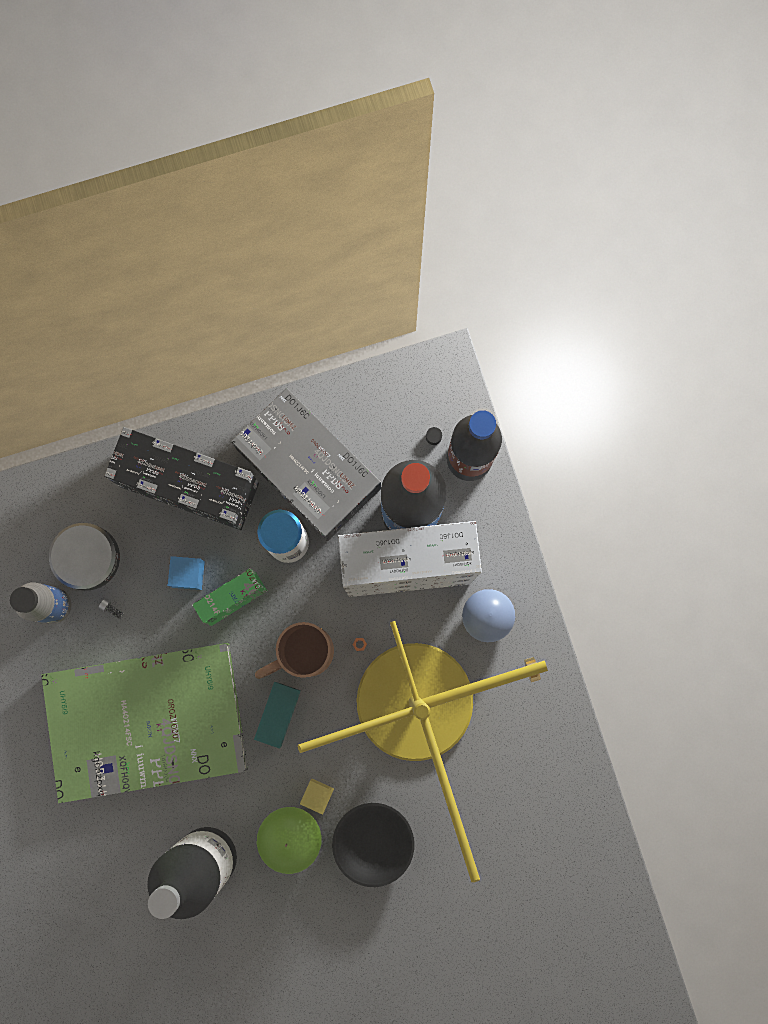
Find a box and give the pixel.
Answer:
[182, 478]

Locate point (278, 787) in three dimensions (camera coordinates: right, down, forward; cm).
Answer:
(-13.4, 34.9, 154.6)

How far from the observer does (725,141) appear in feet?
7.94

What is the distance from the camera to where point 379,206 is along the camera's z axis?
5.509ft

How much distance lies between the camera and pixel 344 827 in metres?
1.52

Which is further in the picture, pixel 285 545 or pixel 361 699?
pixel 361 699

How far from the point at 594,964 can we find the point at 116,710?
0.68 m

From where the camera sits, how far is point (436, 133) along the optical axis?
242.4 cm

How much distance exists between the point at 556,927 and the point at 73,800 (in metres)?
0.62

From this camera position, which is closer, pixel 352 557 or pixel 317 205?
pixel 352 557

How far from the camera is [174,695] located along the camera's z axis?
1534 millimetres

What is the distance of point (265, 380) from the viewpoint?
2.36m

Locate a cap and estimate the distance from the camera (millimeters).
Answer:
(433,436), 1585 millimeters

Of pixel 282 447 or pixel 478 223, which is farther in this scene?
pixel 478 223

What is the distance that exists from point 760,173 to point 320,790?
5.197ft

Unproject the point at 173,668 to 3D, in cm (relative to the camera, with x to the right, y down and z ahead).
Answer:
(-26.5, 19.7, 153.9)

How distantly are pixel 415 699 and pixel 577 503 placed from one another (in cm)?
108.4

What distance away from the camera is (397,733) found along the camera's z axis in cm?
154.0

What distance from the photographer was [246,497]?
1535 millimetres
